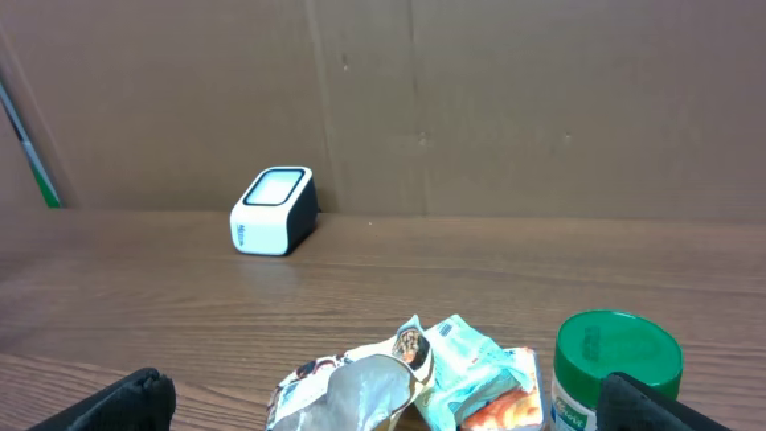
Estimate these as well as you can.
How far apart are the jaw tips and the green packet at (478, 372) (millimetres)? Just the number. 197
